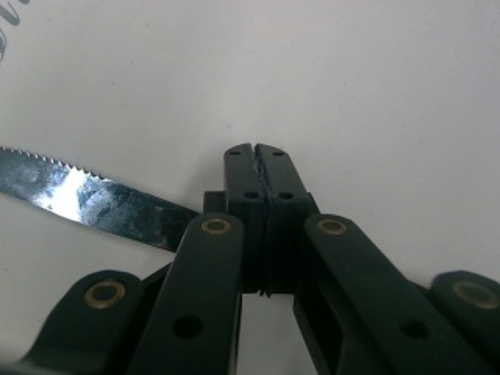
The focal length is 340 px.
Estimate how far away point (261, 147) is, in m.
0.106
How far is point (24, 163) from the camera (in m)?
0.104
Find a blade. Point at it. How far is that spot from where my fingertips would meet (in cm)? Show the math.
Where the fingertips would meet: at (260, 193), depth ≈ 11.2 cm
Blade: at (83, 197), depth ≈ 10.5 cm
Forward = object depth - fingertip depth = 10.5 - 11.2 = -0.7 cm
Right of the fingertips ≈ -5.5 cm
Down from the fingertips ≈ 0.1 cm
Straight-line distance = sqrt(forward^2 + right^2 + down^2) = sqrt((-0.7)^2 + (-5.5)^2 + 0.1^2) = 5.5 cm
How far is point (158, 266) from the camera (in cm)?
10.6
